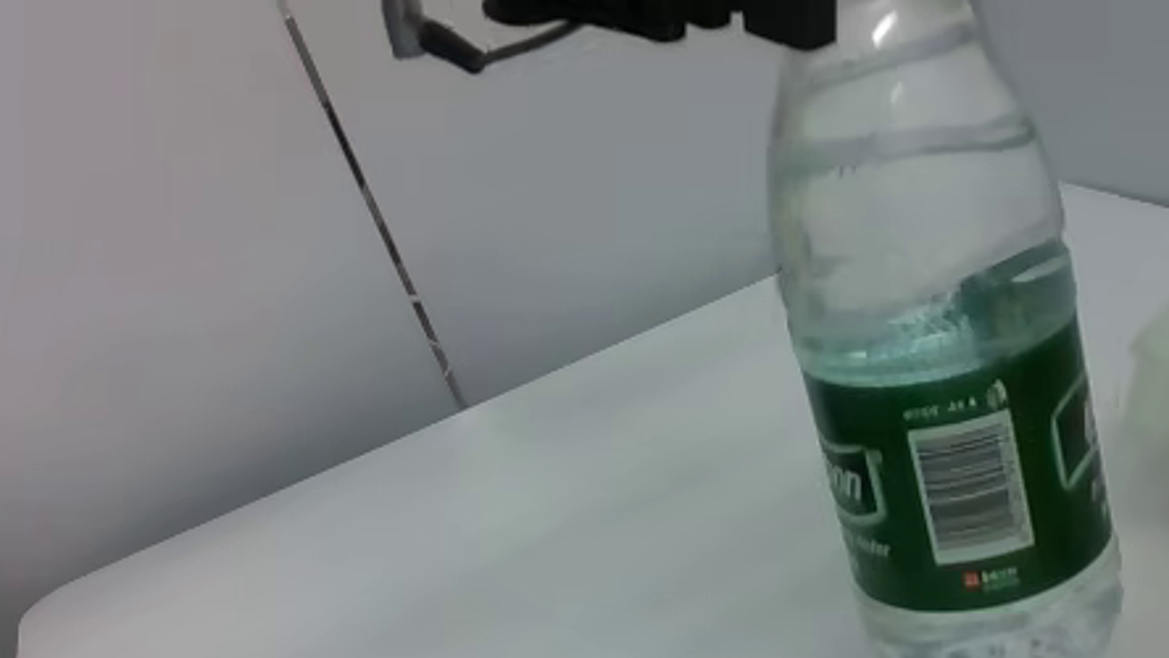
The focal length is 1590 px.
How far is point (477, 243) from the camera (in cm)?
89.6
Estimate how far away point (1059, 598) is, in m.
0.360
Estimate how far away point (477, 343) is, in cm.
91.8
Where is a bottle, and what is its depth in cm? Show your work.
Position in the image: (925, 264)
Opposite edges: (788, 319), (1072, 273)
Size in the image = √((1072 − 788)² + (319 − 273)²) = 288 px
Physical size ≈ 6.1 cm
Depth = focal length × physical size / size in the image = 1590 × 6.1 / 288 = 33.7 cm
